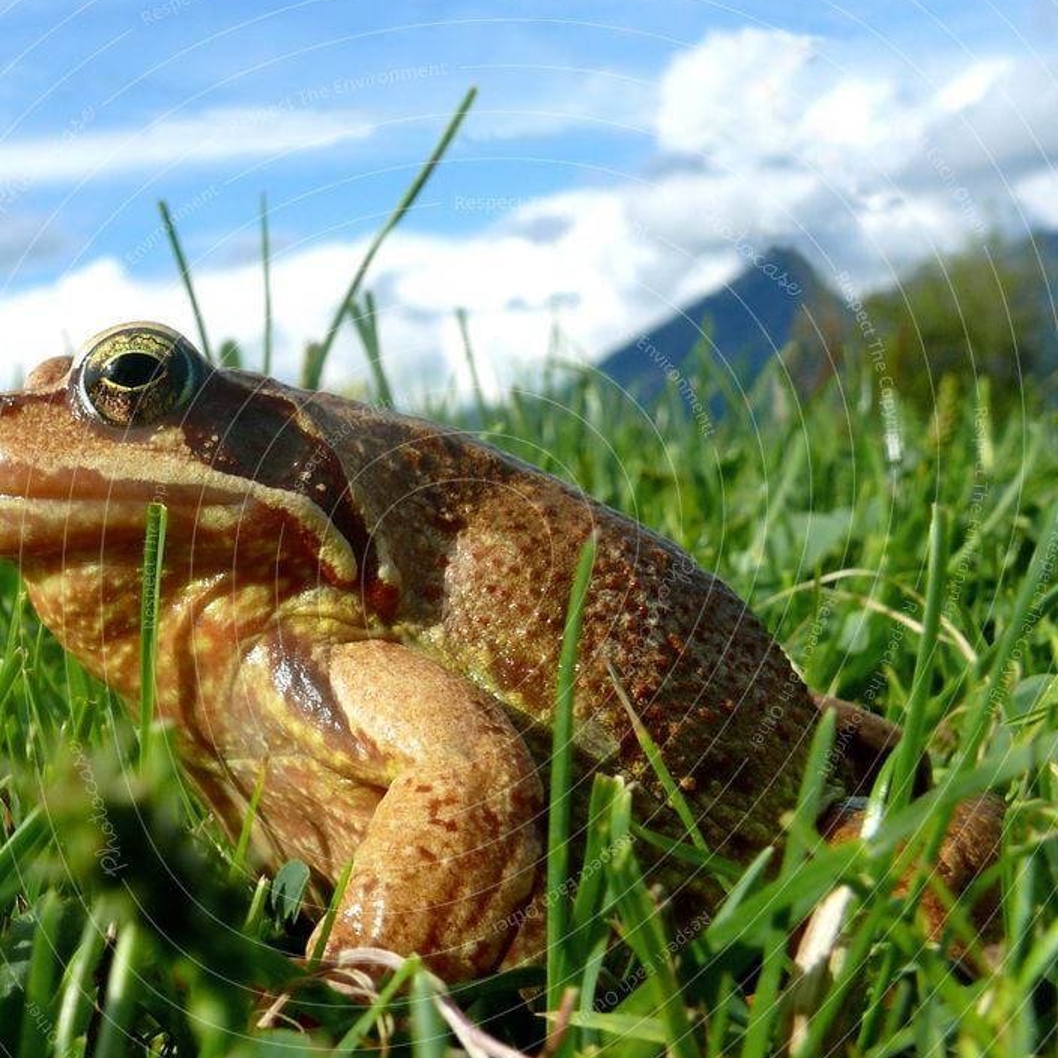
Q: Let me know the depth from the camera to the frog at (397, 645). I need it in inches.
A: 4.8 in.
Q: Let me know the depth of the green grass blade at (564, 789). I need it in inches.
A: 4.0 in.
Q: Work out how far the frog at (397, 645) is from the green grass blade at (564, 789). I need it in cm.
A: 2.3 cm.
